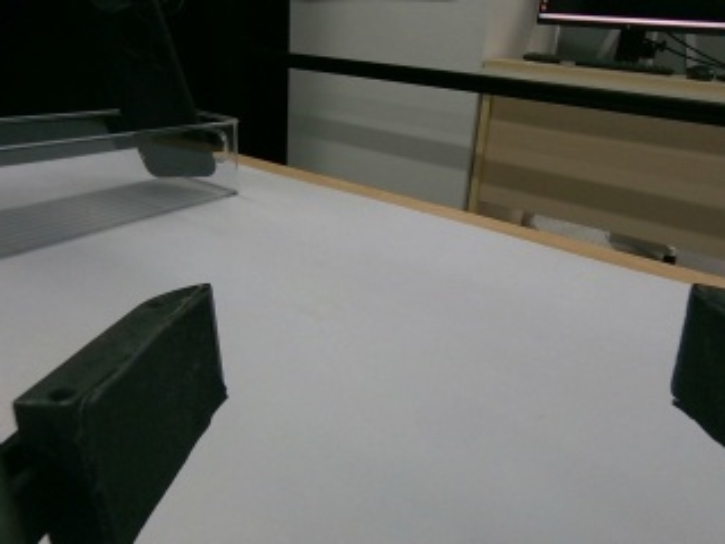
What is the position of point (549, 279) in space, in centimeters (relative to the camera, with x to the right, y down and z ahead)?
(14.2, 0.6, 36.3)

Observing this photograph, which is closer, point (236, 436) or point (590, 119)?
point (236, 436)

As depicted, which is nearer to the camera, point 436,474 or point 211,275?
point 436,474

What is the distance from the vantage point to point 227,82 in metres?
1.522

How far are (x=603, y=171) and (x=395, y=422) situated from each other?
131.4 centimetres

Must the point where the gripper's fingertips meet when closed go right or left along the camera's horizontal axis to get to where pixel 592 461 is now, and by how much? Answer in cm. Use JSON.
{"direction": "right", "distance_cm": 8.0}

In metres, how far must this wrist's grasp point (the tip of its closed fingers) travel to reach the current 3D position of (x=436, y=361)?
0.160

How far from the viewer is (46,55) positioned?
1097 millimetres

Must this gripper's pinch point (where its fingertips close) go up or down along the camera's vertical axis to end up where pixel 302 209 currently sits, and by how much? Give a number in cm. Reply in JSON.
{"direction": "up", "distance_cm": 6.6}

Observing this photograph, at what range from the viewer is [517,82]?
106.2 cm

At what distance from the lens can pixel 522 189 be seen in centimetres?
147.1

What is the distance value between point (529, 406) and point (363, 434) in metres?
0.082

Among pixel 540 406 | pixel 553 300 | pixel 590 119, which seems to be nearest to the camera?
pixel 540 406

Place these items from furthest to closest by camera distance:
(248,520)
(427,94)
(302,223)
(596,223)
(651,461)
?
(427,94)
(596,223)
(302,223)
(651,461)
(248,520)

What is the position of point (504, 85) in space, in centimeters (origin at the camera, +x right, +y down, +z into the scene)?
(32.0, -42.1, 108.4)

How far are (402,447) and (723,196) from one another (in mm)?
1324

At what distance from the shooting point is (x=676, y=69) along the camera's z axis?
1.673 metres

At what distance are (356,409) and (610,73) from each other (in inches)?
51.57

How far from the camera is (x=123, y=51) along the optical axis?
44.3 cm

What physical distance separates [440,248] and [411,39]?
1263mm

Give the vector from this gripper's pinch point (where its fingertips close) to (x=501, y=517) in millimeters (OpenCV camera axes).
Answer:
(34, 85, 67)

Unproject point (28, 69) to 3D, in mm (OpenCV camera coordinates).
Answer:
(-689, -421, 1074)

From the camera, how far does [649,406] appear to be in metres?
0.235

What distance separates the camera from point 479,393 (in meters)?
0.242

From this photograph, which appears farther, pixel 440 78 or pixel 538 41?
pixel 538 41

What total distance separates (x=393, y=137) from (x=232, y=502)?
154.6cm

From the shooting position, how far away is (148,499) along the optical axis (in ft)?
0.235
